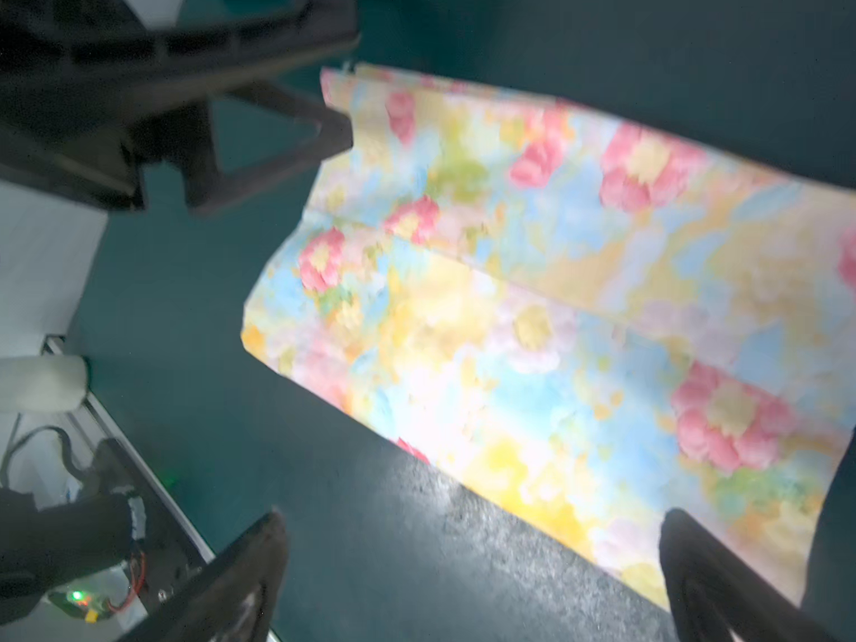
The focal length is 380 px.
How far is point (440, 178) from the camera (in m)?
0.258
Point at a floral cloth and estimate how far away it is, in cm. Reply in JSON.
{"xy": [610, 316], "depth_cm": 20.0}
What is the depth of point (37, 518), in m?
0.298
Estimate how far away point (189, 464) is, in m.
0.360
